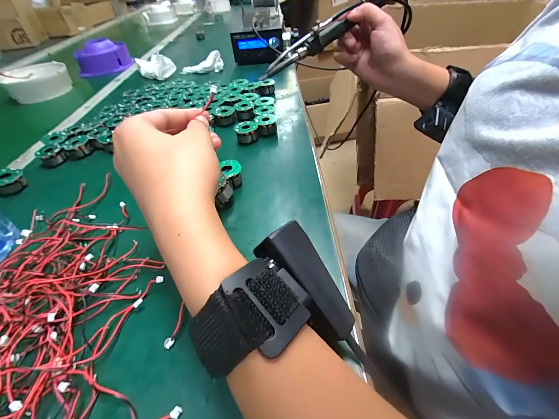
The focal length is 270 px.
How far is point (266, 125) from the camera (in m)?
0.377
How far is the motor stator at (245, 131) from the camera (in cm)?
37.3
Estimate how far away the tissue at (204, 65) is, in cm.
62.7
